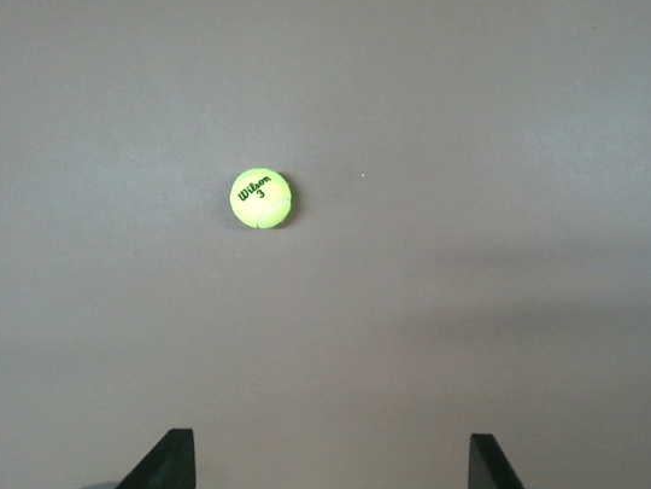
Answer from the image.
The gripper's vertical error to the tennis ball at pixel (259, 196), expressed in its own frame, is 13 centimeters up.
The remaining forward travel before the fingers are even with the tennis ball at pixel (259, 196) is 36 centimeters.
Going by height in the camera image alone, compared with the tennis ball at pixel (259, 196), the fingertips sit lower.
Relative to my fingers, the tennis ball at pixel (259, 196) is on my left.
